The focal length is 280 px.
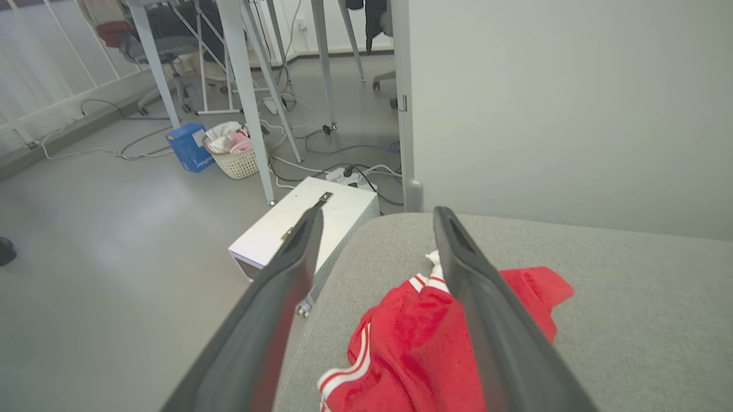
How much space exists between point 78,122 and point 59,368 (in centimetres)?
208.9

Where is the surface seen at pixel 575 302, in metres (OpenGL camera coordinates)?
(0.217, -0.109, -0.282)

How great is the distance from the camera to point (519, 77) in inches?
18.06

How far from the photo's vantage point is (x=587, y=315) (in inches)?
10.64

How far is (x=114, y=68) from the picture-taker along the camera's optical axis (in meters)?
2.091

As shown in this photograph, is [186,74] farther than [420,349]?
Yes

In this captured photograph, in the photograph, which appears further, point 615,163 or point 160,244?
point 160,244

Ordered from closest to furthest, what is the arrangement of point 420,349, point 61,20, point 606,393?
point 420,349, point 606,393, point 61,20

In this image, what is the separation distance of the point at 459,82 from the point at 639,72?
26.1 centimetres

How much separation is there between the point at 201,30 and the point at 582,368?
7.767 feet

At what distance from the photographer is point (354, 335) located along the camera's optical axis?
28.6cm

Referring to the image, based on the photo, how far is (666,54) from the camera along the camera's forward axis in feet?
1.203

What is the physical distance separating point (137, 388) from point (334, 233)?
1.927ft

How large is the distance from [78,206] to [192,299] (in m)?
1.062

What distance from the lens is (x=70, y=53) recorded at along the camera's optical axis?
1.840 meters

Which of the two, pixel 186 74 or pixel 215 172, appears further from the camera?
pixel 186 74

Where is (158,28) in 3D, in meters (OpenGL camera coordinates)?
(-1.344, 1.098, -1.753)

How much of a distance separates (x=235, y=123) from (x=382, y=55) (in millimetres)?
1923

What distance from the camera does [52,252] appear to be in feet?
3.465

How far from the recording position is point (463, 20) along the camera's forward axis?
436 millimetres

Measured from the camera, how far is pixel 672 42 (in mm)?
357

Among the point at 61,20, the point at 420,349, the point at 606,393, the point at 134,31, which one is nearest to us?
the point at 420,349

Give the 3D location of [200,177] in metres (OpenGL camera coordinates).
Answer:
(-0.794, 0.096, -1.334)
